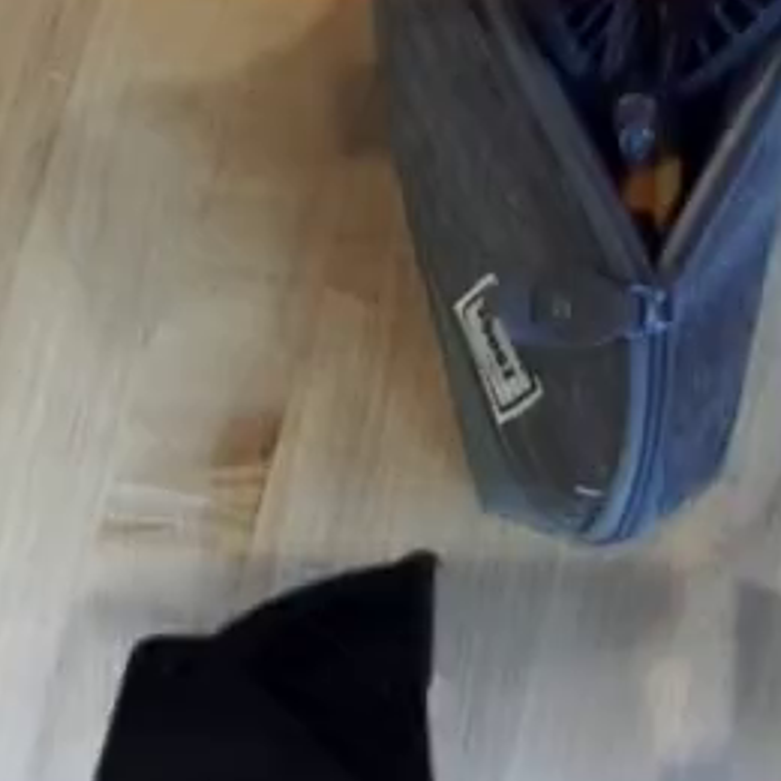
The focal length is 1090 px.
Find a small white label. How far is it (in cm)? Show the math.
Location: (515, 388)
Opposite edges: (470, 288), (522, 413)
Size in the image = √((522 - 470)² + (413 - 288)²) = 135 px
Actual size ≈ 3.8 cm
Depth = focal length · actual size / size in the image = 1090 · 3.8 / 135 = 30.7 cm
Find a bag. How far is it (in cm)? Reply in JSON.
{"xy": [593, 319], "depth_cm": 25.9}
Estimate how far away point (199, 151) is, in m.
0.349
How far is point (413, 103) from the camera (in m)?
0.307
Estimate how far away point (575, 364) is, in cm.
27.1
